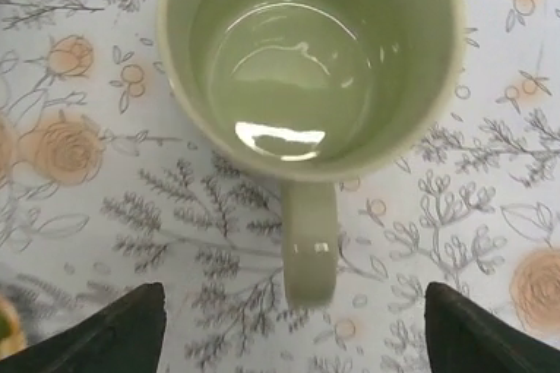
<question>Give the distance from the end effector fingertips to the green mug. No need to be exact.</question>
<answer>Something like 5 inches.</answer>
